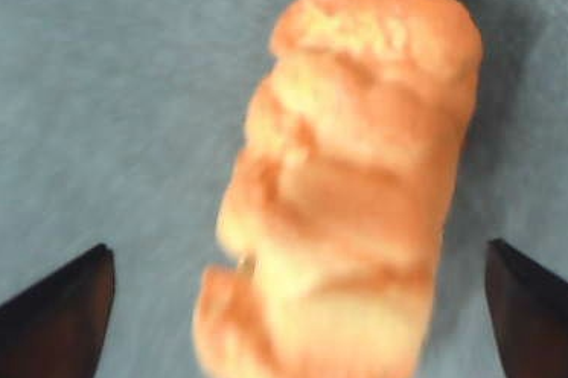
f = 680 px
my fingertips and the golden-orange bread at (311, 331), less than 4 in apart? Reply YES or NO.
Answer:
YES
